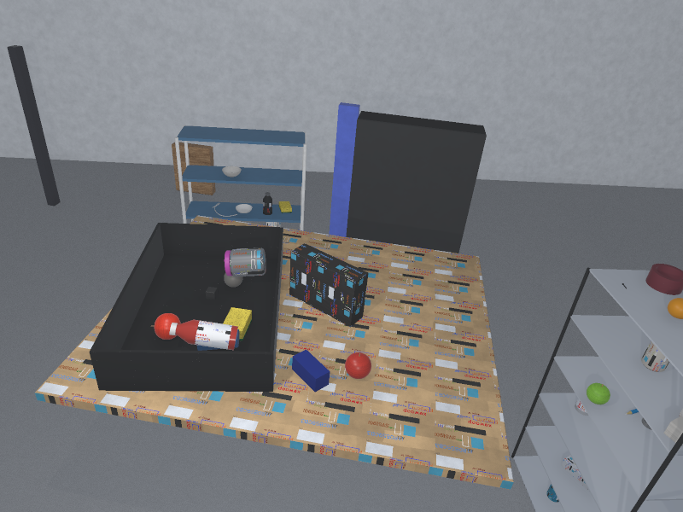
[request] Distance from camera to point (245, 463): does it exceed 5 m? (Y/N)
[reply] N
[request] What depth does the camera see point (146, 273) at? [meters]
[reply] It's about 1.46 m away.
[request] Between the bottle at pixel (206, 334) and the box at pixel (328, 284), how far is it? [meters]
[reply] roughly 0.37 m
